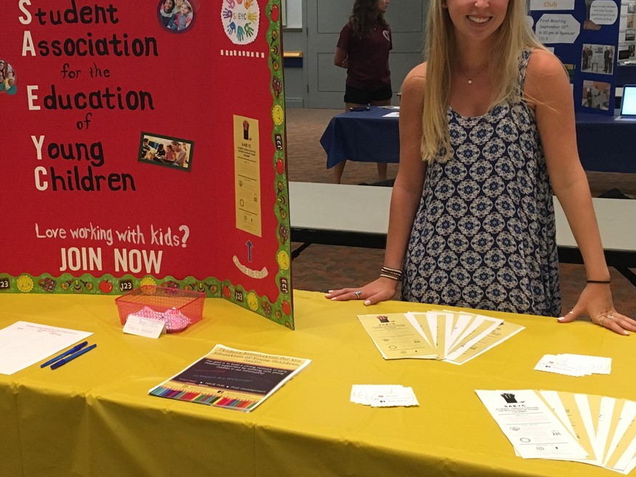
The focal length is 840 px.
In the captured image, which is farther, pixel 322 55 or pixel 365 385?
pixel 322 55

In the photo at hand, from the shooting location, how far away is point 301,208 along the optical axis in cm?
313

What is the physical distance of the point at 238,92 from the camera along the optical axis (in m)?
1.66

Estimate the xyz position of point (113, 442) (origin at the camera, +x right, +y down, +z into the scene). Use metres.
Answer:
(-0.34, 0.34, 1.40)

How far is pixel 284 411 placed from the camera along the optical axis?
1333mm

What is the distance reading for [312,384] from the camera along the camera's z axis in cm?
144

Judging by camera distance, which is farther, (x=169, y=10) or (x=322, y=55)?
(x=322, y=55)

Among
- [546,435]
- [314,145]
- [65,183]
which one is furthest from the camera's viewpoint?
[314,145]

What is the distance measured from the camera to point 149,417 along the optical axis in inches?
53.7

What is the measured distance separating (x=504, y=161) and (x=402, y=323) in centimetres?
43

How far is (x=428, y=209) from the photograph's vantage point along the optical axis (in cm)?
193

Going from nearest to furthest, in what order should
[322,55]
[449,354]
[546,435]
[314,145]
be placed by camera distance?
1. [546,435]
2. [449,354]
3. [314,145]
4. [322,55]

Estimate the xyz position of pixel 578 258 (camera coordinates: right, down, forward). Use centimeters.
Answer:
(77, 6, 251)

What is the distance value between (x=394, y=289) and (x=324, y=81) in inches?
425

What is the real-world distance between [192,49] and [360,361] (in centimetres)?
74

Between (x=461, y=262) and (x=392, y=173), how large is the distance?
19.5 ft

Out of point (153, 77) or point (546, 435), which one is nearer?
point (546, 435)

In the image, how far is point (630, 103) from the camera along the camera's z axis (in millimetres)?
5149

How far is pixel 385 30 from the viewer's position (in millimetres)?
6891

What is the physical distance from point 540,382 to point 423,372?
0.20 m

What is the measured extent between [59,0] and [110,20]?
0.42ft

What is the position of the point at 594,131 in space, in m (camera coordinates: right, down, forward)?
(1.64, -0.63, 5.02)

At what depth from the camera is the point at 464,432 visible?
1259 millimetres
